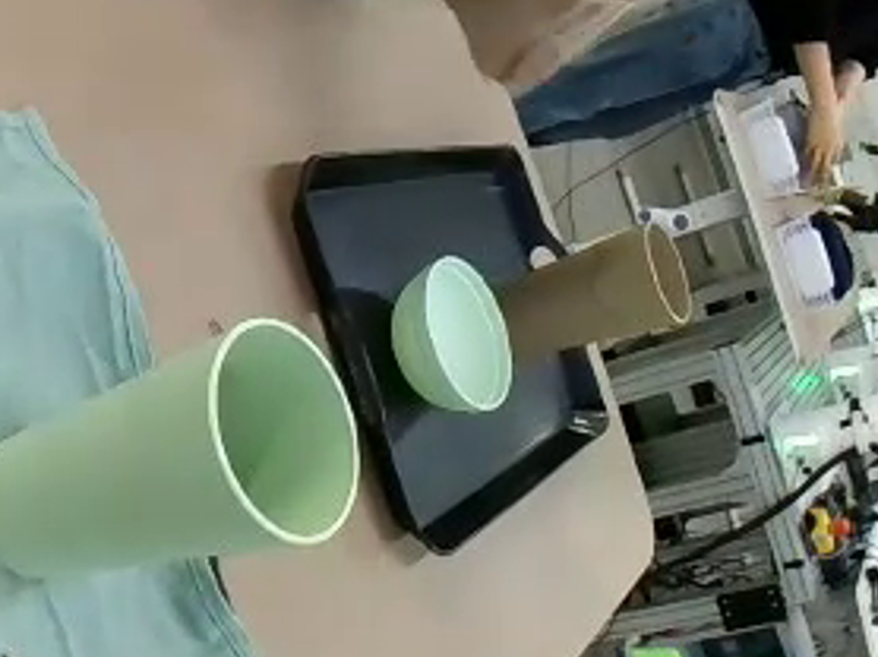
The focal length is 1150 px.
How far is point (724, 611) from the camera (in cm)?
258.9
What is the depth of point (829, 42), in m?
2.294
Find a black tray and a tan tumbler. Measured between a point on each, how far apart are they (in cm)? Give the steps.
Black tray: at (374, 213), depth ≈ 86.5 cm
Tan tumbler: at (626, 289), depth ≈ 88.2 cm
Difference in the image plane ≈ 20.4 cm
Depth difference = 88.2 − 86.5 = 1.7 cm
Straight-line distance = √(difference in the image plane² + depth difference²) = √(20.4² + 1.7²) = 20.5 cm
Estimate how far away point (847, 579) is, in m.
2.587
